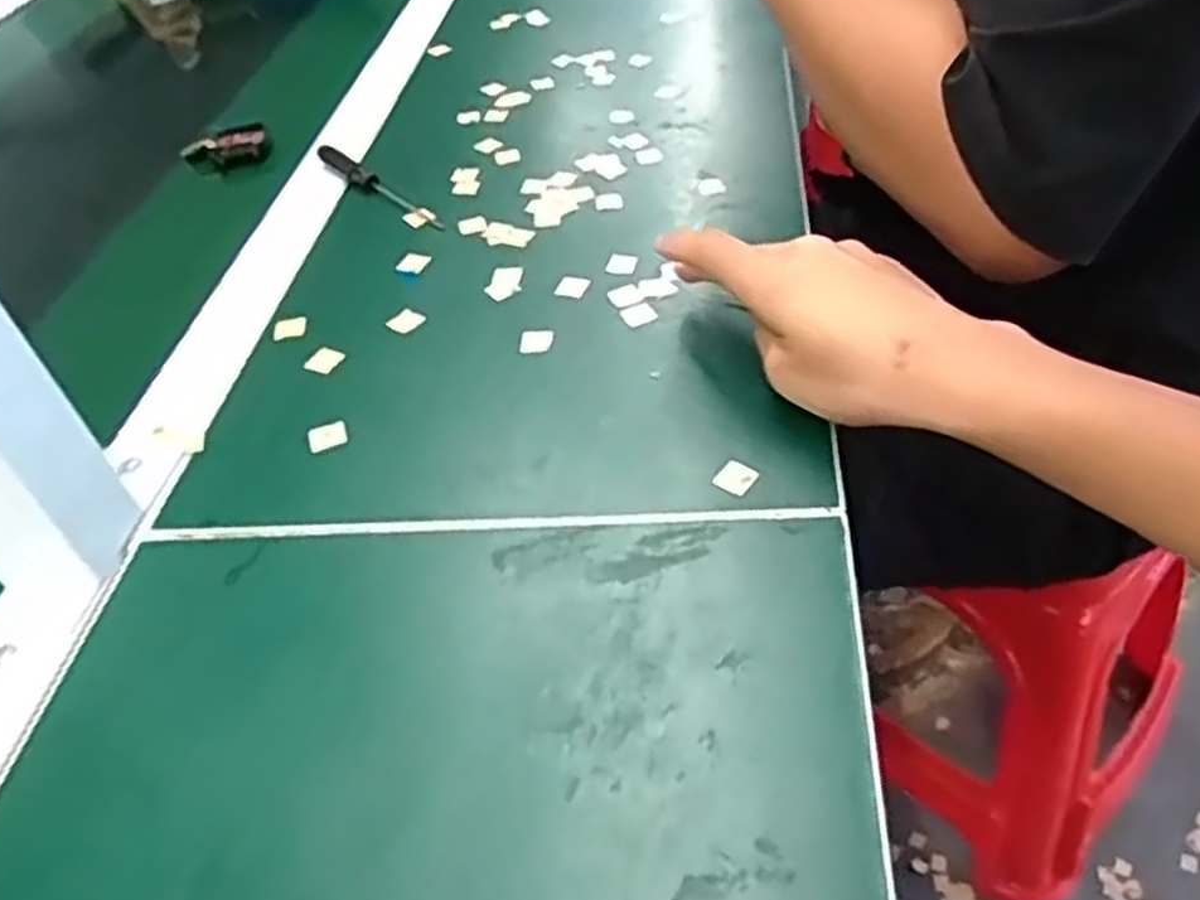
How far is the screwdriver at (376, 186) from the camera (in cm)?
61.3
